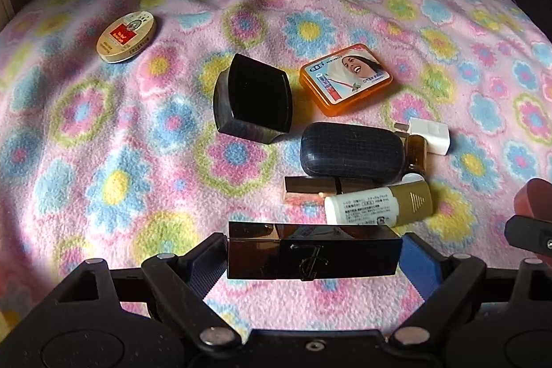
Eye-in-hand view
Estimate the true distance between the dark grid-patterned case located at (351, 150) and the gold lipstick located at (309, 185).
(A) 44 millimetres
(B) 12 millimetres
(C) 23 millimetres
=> (A)
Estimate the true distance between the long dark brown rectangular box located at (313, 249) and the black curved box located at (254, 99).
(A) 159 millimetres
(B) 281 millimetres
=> (A)
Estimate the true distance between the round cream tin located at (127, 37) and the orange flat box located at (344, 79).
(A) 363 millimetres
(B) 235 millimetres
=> (B)
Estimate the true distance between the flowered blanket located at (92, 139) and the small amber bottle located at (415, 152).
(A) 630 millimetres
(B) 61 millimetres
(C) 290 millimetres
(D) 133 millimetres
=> (C)
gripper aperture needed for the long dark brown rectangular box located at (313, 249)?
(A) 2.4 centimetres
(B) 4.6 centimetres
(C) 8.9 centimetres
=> (A)
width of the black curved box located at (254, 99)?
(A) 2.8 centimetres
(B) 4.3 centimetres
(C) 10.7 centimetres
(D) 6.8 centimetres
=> (D)
